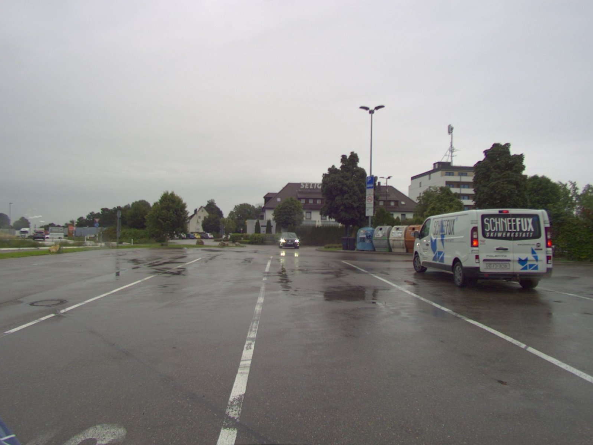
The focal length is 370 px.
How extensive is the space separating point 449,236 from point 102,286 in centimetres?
949

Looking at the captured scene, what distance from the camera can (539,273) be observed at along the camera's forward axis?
28.1 ft

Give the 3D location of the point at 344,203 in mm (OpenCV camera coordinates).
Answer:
(3652, -1429, 28780)

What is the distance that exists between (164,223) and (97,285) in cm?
2787

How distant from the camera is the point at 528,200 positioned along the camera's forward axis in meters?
23.8

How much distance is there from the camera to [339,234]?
53323 millimetres

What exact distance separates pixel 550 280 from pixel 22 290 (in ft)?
39.5

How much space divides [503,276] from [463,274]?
1.44 m

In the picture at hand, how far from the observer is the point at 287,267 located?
14.8 metres

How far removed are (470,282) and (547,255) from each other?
5.54 ft

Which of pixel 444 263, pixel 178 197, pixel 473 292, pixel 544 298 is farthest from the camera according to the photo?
pixel 178 197

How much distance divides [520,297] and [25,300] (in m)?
10.6

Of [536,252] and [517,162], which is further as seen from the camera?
[517,162]

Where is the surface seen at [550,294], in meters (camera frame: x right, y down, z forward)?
(5.57, 1.54, 8.57)

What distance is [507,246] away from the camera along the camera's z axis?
28.6ft

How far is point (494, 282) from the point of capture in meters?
8.70

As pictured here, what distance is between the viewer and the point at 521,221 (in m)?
8.78

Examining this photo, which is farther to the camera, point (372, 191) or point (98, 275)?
point (372, 191)

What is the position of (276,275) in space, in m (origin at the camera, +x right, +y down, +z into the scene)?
(-0.67, 1.70, 12.25)

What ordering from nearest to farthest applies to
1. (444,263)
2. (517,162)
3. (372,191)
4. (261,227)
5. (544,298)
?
(544,298)
(444,263)
(517,162)
(372,191)
(261,227)

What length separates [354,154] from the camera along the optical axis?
31.5 metres

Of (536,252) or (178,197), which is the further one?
(178,197)

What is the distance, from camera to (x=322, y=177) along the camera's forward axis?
31185mm
